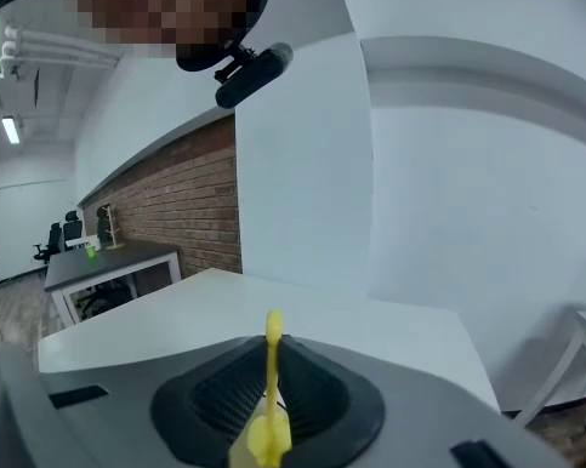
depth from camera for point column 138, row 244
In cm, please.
112.2 centimeters.

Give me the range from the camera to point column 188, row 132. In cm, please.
82.5 centimeters.

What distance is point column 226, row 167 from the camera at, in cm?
77.8 centimeters.

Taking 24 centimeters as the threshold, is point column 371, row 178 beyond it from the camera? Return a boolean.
True

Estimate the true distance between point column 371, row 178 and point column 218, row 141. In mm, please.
708 millimeters.

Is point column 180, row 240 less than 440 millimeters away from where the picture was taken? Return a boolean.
False

